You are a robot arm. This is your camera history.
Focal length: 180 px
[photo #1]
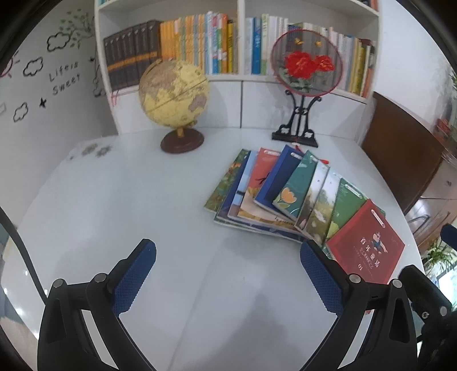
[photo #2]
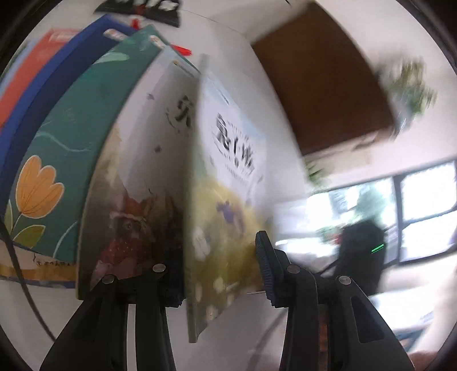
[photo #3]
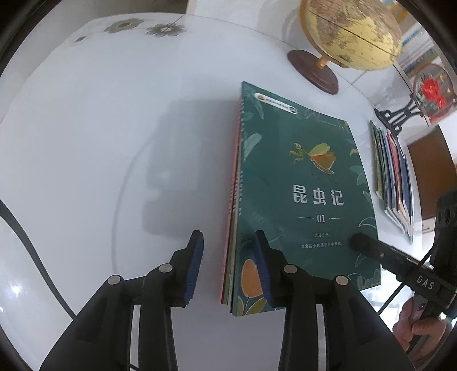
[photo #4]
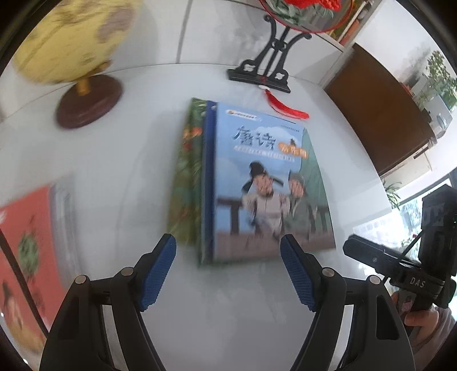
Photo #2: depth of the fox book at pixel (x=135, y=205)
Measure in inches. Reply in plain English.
3.6 inches.

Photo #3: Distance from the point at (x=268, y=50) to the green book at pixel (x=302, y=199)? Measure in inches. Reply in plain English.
About 12.4 inches apart.

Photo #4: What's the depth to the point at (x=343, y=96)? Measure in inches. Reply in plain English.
Roughly 17.2 inches.

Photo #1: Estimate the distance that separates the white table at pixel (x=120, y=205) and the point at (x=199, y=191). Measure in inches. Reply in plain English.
Somewhere around 7.5 inches.

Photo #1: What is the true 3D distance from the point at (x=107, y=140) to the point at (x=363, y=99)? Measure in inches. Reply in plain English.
The distance is about 40.2 inches.

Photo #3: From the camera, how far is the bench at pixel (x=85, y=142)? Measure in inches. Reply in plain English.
It's roughly 5.1 inches from the lens.

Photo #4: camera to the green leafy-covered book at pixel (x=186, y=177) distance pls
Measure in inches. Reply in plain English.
It's about 7.8 inches away.

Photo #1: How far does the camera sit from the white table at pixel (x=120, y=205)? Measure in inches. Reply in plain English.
Estimated at 13.8 inches.

